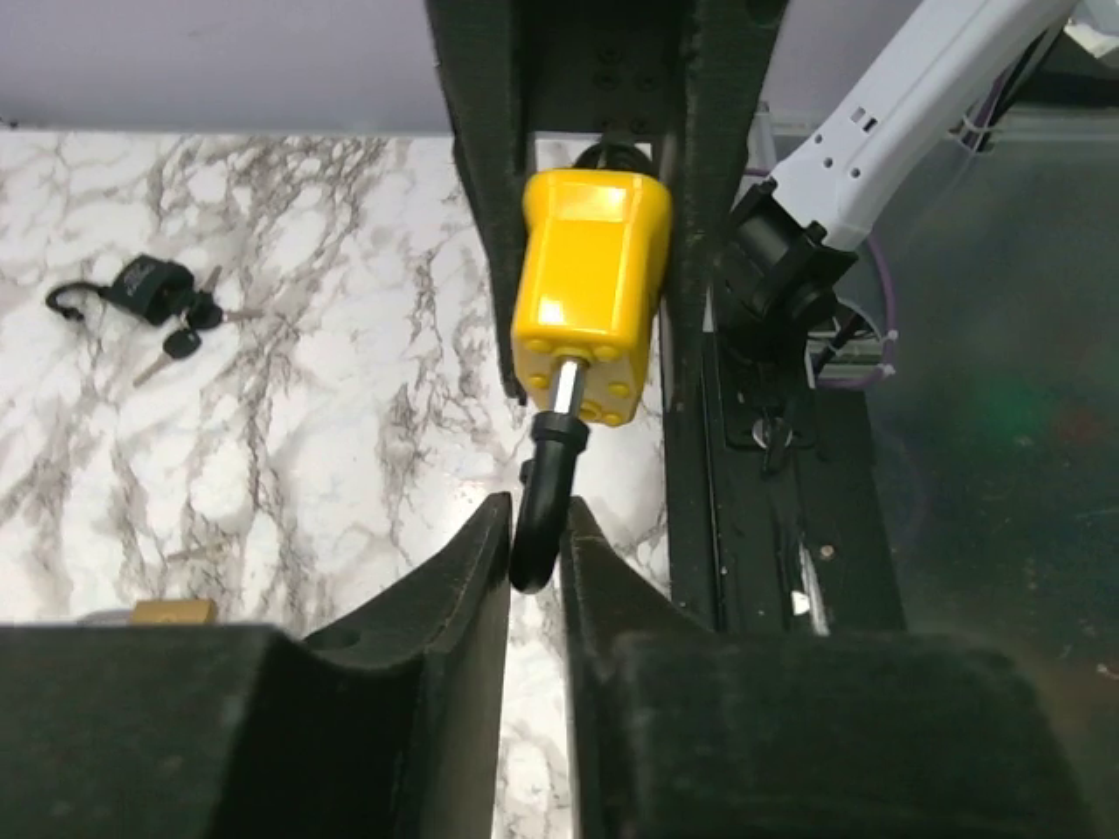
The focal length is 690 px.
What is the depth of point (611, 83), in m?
0.17
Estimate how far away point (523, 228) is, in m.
0.14
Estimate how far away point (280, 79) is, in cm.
69.1
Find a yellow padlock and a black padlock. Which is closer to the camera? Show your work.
Yellow padlock: pixel (600, 226), depth ≈ 12.5 cm
Black padlock: pixel (152, 289), depth ≈ 56.3 cm
Depths: 12.5 < 56.3
Closer to the camera: yellow padlock
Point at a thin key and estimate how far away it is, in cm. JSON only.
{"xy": [180, 345], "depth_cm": 56.5}
